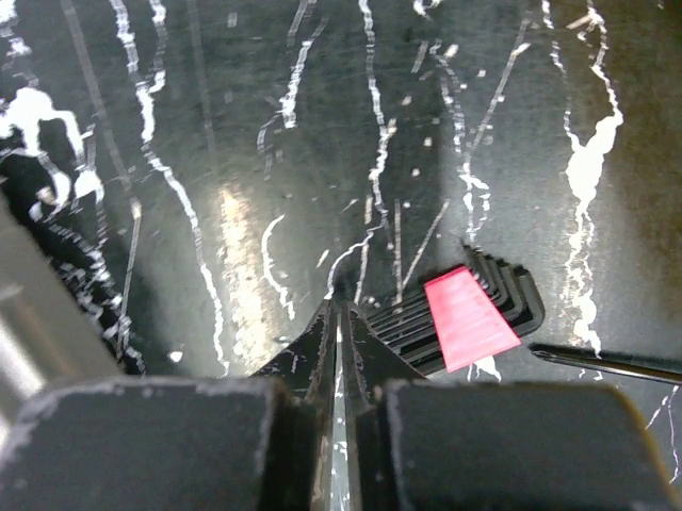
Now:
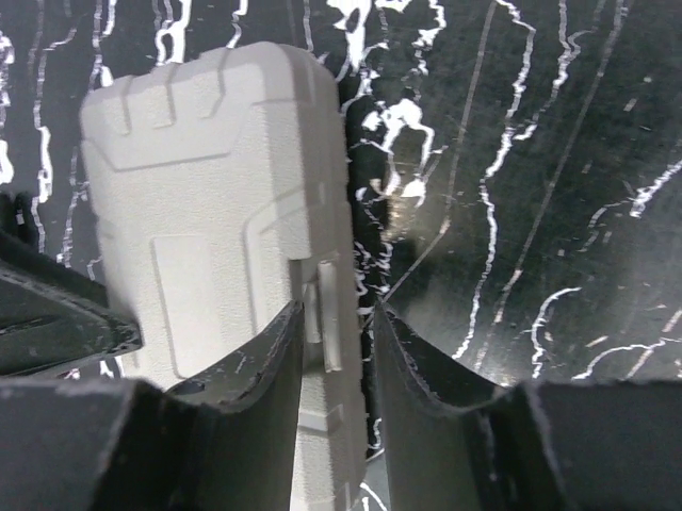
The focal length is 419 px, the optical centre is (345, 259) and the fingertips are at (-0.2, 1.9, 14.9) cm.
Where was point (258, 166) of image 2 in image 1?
out of view
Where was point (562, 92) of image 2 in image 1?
[168, 27]
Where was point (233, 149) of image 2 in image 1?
out of view
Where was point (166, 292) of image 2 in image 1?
out of view
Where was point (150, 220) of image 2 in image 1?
out of view
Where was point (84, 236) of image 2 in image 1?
out of view
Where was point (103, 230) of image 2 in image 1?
out of view
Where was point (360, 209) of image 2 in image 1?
[44, 228]
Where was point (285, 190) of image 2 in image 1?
out of view
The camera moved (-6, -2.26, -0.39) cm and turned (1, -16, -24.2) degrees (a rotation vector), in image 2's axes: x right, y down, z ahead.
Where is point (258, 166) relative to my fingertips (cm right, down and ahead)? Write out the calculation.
In image 1: out of view, so can't triangulate
Estimated depth: about 14.8 cm
Right of the camera = (x - centre x) * depth / focal length = (258 - 345) * 14.8 / 419 = -3.1 cm
Down from the camera = (y - centre y) * depth / focal length = (166 - 259) * 14.8 / 419 = -3.3 cm
From the fingertips = (right, down, depth) - fingertips = (-3.1, -3.3, 14.8) - (-0.2, 1.9, 14.9) = (-2.9, -5.2, -0.1) cm
Between the fingers? no
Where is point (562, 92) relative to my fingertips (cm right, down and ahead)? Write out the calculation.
In image 1: (168, 27)
Lens distortion: small
With the camera's turn undone = (168, 27) rotated by (-1, 16, 24.2) degrees = (393, 20)
Disparity in x = 393 - 562 = -169 px
Pixels from centre = 393 - 345 = 48 px
Depth = (focal length * move right - pixels from centre * move ahead) / disparity = (419 * (-6) - 48 * (-0.39)) / (-169) = (-2514 - (-18.72)) / (-169) = -2495.28 / (-169) = 14.8 cm
Right of the camera: about 7.8 cm
Down from the camera: about -6.0 cm
From the fingertips = (right, down, depth) - fingertips = (7.8, -6.0, 14.8) - (-0.2, 1.9, 14.9) = (8.0, -7.9, -0.1) cm
Between the fingers? no
